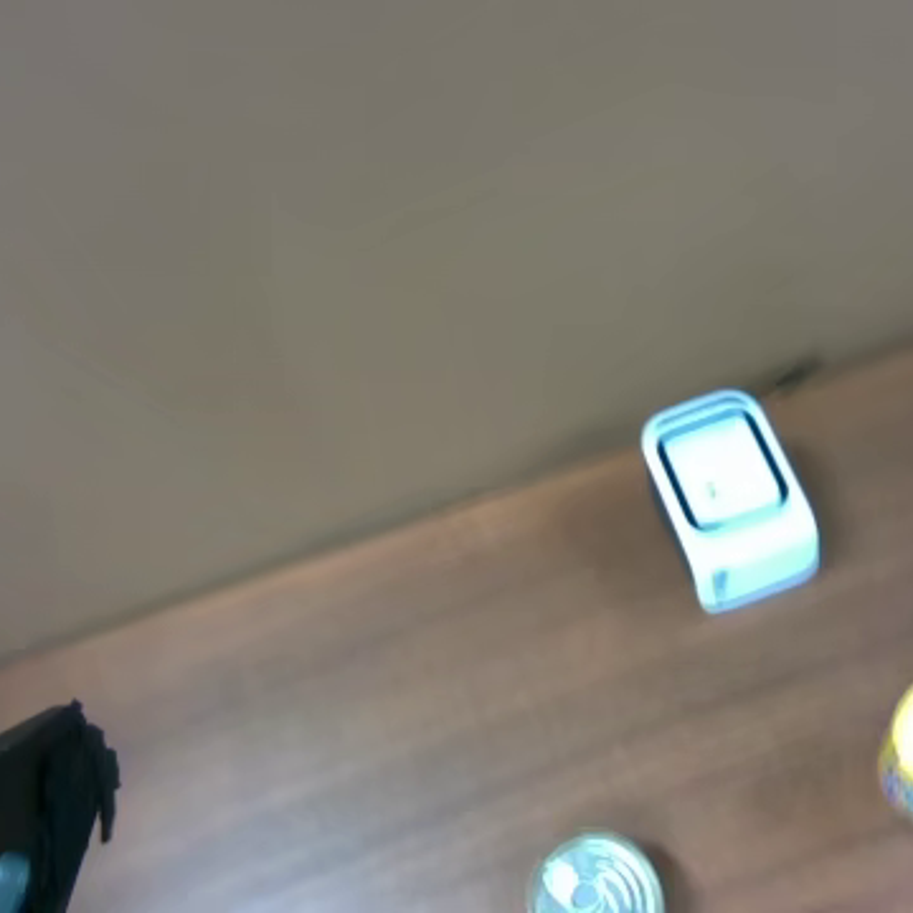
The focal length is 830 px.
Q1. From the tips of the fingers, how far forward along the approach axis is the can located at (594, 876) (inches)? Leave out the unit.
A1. 9.7

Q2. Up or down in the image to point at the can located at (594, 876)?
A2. down

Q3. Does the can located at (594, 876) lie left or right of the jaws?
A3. right

